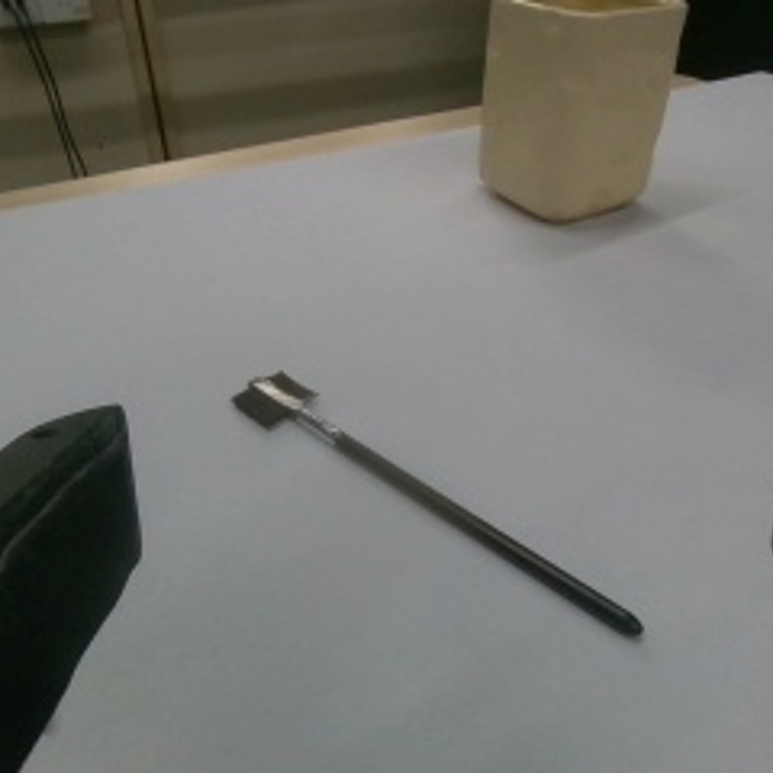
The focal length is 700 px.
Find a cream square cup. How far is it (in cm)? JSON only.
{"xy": [578, 53], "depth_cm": 33.5}
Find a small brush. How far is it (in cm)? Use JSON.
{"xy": [275, 400], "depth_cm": 27.0}
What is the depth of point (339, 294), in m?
0.34
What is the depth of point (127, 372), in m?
0.29
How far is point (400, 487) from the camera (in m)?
0.23
